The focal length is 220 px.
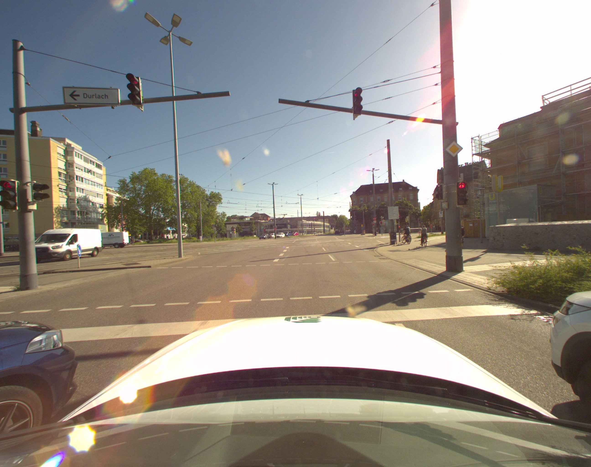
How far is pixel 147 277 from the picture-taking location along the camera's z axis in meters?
8.24

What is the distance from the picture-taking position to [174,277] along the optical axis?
318 inches

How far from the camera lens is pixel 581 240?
9.93 meters

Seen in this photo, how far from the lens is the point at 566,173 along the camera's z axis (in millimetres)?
21088

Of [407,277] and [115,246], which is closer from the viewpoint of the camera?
[407,277]

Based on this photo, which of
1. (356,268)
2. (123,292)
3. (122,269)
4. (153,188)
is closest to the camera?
(123,292)

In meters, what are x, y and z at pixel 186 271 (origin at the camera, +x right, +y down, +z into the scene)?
(-4.86, 1.64, 9.46)

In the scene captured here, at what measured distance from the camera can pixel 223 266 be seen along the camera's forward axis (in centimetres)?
1067

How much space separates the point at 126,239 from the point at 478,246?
46.7 m

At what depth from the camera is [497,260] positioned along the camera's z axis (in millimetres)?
9194

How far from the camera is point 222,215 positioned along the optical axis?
260 ft

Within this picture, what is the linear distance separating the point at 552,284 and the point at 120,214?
71.5 meters

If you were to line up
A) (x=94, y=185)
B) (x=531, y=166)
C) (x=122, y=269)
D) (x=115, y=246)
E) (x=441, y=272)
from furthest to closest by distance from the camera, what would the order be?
(x=94, y=185), (x=115, y=246), (x=531, y=166), (x=122, y=269), (x=441, y=272)

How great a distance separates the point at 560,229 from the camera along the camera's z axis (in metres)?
10.5

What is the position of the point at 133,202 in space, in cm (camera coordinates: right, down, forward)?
(-4143, -726, 5511)

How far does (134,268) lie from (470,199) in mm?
38100

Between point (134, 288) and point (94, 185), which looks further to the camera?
point (94, 185)

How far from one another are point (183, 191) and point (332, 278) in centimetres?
7003

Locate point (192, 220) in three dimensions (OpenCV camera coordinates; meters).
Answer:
(-34.12, -3.66, 70.19)

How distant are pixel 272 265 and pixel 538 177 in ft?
94.3

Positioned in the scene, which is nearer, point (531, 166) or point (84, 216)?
point (531, 166)

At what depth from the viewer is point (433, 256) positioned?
39.1 feet

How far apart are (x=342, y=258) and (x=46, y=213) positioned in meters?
64.2
